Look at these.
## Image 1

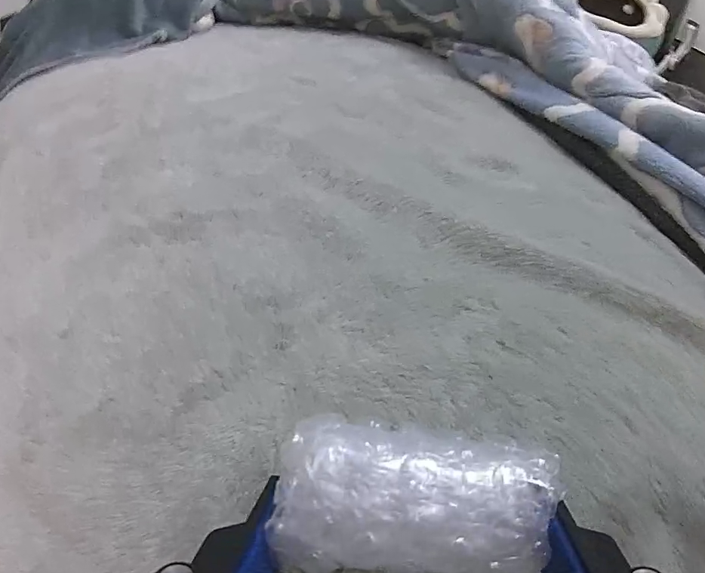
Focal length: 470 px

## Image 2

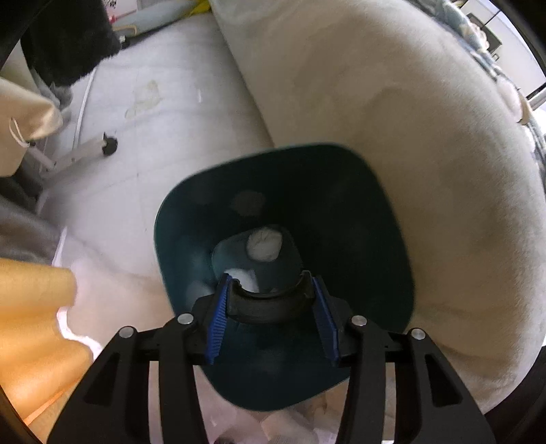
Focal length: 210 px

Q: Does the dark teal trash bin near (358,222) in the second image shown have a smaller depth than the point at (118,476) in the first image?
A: Nope
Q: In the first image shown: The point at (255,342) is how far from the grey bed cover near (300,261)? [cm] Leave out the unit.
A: 5.1
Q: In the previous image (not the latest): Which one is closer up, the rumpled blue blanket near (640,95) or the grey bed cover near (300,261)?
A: grey bed cover
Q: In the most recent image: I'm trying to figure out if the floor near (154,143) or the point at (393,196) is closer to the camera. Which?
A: point at (393,196)
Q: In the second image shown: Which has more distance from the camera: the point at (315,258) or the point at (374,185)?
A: point at (315,258)
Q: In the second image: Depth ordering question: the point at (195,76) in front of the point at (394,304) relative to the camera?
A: Nope
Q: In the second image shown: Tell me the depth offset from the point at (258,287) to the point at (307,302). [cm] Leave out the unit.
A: -28.4
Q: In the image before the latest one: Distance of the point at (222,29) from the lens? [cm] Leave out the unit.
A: 70.7
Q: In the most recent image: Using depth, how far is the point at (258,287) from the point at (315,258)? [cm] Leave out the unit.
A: 12.4
